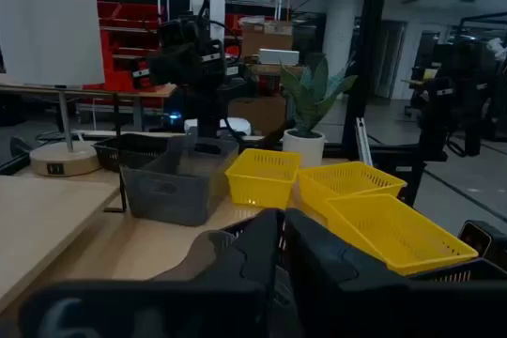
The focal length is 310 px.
**the grey basket at pixel column 177, row 187 or the yellow basket at pixel column 372, row 221 closer to fingers**
The grey basket.

